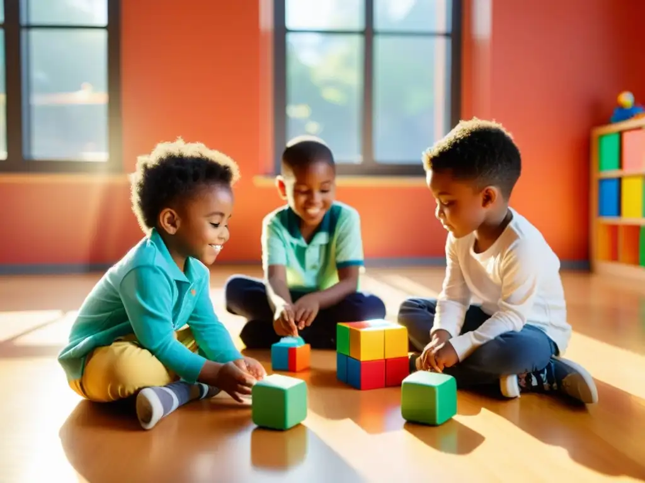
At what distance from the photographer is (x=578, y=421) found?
48.8 inches

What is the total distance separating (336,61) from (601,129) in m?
2.17

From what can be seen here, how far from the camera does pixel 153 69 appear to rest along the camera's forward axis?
4.09m

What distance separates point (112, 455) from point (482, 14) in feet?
12.7

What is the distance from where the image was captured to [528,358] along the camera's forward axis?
1390 millimetres

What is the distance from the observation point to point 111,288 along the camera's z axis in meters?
1.32

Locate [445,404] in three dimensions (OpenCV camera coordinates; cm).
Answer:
(22, 29, 122)

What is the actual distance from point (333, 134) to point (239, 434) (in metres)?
4.13

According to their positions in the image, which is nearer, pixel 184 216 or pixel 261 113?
pixel 184 216

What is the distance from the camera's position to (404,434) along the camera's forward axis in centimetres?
116

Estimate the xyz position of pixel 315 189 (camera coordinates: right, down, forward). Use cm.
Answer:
(-2, -14, 184)

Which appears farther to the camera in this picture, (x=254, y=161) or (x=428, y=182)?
(x=254, y=161)

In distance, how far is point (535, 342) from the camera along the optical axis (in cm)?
140

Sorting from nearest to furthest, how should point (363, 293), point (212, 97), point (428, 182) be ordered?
point (428, 182) < point (363, 293) < point (212, 97)

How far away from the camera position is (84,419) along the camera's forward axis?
1259 mm

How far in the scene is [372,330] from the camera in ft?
4.85

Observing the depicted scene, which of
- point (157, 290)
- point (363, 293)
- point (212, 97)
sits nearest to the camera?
point (157, 290)

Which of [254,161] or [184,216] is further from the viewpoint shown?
[254,161]

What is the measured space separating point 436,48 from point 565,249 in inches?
62.9

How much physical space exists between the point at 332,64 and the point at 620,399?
4.26 meters

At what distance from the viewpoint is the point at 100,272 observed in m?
3.97

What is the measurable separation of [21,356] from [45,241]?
2427 mm

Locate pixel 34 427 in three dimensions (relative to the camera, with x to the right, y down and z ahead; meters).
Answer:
(-0.51, 0.33, 1.20)
